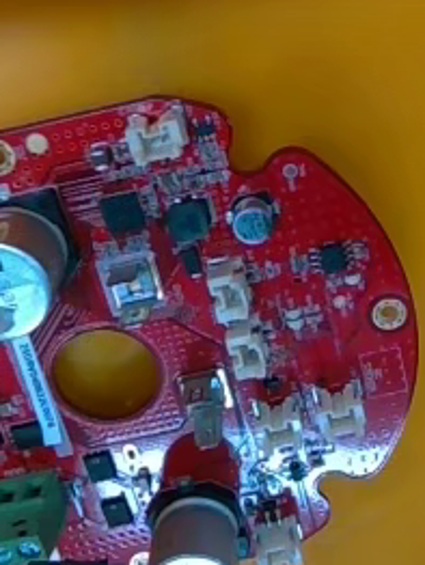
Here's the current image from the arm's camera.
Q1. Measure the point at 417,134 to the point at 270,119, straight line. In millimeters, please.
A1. 27

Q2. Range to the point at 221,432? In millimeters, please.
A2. 154

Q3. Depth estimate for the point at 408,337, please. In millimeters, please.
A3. 149

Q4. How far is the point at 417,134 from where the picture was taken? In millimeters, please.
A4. 149

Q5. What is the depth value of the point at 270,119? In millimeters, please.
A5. 145

